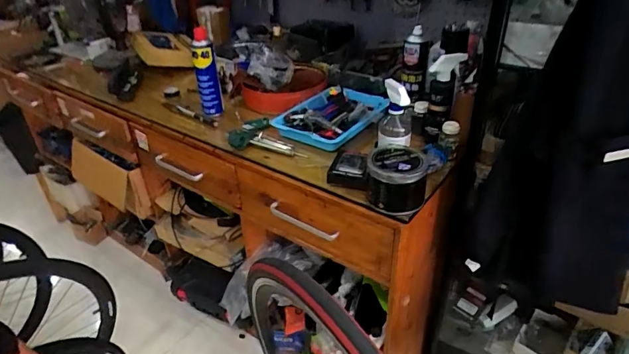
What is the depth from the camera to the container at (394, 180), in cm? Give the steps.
Edges: (396, 145), (396, 215)
Actual size across the view ≈ 14.9 cm
Size in pixels = 215 − 145 = 70 px
Focal length ≈ 430 px
Distance from the camera = focal length × actual size ÷ size in pixels = 430 × 14.9 ÷ 70 = 91.5 cm
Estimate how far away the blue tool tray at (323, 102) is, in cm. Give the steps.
Edges: (270, 123), (388, 100)
Actual size across the view ≈ 35.0 cm
Size in pixels = √((388 − 270)² + (123 − 100)²) = 120 px
Distance from the camera = focal length × actual size ÷ size in pixels = 430 × 35.0 ÷ 120 = 125.4 cm
